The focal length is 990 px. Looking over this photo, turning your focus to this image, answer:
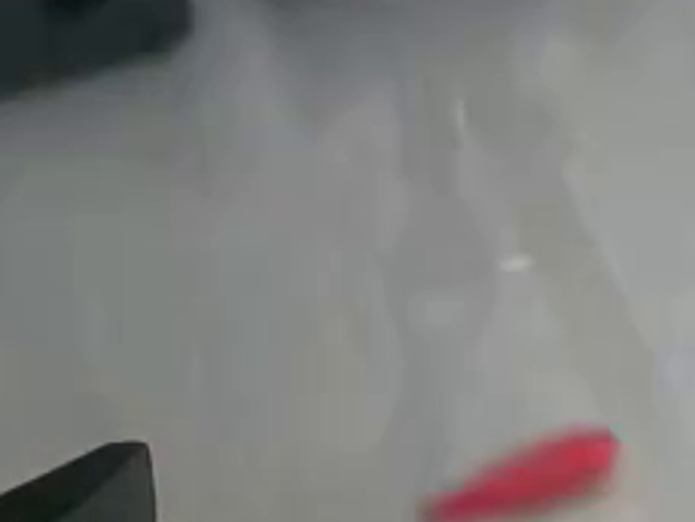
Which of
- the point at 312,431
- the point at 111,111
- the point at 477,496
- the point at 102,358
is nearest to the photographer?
the point at 477,496

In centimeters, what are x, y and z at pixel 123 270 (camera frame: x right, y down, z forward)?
(-8.2, 0.4, 37.2)

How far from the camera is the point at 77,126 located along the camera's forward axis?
43.5 centimetres

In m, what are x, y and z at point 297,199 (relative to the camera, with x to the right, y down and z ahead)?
(-0.018, -0.023, 0.377)

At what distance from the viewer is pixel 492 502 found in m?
0.269

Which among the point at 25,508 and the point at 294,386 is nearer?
the point at 25,508

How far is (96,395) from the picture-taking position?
0.335 m

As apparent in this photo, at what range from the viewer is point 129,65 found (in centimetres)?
45.7

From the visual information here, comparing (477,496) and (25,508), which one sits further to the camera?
(477,496)

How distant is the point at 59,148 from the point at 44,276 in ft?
0.240

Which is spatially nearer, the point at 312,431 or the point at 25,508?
the point at 25,508

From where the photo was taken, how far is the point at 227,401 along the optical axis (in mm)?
322

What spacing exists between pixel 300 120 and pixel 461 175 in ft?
0.253

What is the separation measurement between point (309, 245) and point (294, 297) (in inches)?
0.95

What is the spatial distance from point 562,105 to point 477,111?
3.3cm

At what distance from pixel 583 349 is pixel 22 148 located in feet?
0.847

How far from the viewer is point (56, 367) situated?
346 mm

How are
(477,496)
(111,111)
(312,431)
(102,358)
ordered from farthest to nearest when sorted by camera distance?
(111,111), (102,358), (312,431), (477,496)

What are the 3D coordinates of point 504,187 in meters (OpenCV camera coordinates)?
(0.058, -0.026, 0.358)

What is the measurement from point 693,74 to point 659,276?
10.2 cm

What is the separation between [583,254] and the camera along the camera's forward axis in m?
0.330

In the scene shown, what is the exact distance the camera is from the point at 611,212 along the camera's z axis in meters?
0.340

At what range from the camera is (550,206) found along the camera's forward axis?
348mm
